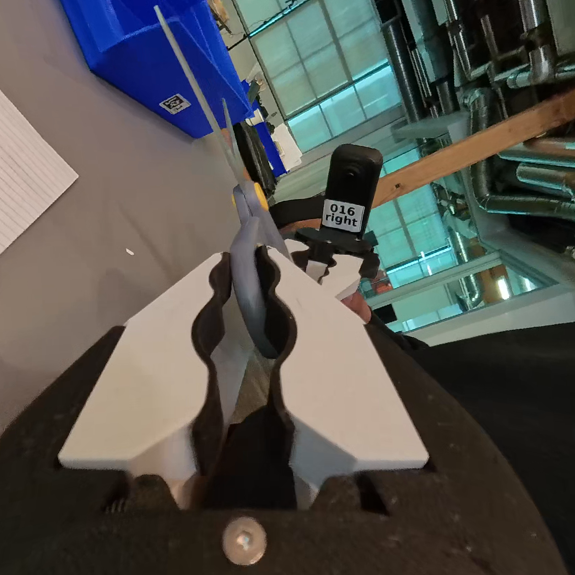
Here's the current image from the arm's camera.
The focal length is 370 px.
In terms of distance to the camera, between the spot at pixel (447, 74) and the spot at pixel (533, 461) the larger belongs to the spot at pixel (447, 74).
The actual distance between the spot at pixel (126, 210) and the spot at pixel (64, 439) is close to 29.1 cm.
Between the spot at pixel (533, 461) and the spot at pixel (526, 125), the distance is 323.0 cm.
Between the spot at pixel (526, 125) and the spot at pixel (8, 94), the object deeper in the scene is the spot at pixel (526, 125).
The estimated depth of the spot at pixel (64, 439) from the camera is 6.3 cm.
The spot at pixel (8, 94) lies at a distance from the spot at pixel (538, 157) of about 329.9 cm.
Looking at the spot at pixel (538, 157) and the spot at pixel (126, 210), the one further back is the spot at pixel (538, 157).
